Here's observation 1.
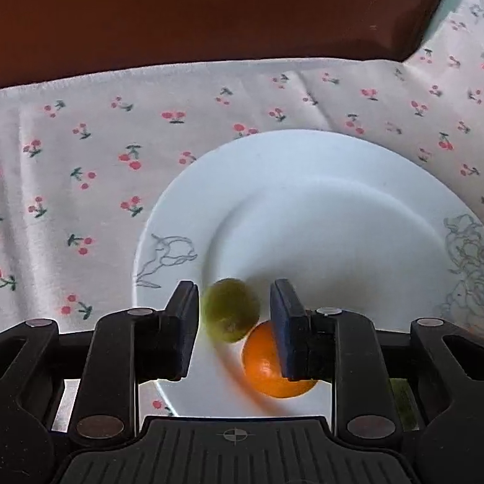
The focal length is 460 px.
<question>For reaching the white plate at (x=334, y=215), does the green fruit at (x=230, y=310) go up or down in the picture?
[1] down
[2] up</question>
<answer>2</answer>
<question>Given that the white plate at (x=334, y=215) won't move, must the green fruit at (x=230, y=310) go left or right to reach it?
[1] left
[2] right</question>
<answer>2</answer>
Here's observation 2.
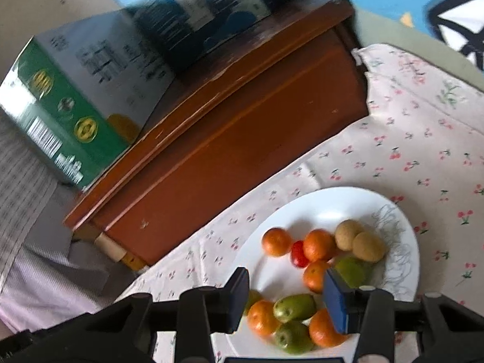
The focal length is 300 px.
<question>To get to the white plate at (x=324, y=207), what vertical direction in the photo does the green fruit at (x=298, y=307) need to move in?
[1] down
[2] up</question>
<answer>2</answer>
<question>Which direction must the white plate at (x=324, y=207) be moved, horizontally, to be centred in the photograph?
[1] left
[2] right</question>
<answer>1</answer>
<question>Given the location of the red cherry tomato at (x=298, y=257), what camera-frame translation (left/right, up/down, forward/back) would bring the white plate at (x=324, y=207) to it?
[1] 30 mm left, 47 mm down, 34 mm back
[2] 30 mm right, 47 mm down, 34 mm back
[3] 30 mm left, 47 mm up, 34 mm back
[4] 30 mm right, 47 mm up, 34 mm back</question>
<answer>1</answer>
